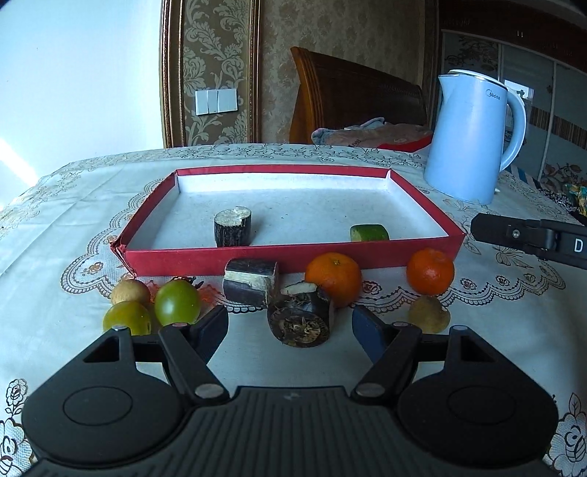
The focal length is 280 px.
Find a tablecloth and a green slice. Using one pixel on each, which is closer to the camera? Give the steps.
Tablecloth: pixel (92, 206), depth ≈ 33.3 cm
Green slice: pixel (369, 233), depth ≈ 23.1 cm
Compare the depths: 23.1 < 33.3
Answer: green slice
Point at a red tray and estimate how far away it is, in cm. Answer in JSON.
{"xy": [294, 257], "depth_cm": 21.1}
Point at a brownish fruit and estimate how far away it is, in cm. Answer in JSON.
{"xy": [429, 314], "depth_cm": 16.2}
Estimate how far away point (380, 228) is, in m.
0.239
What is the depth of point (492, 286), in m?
0.219
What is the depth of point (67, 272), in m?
0.208
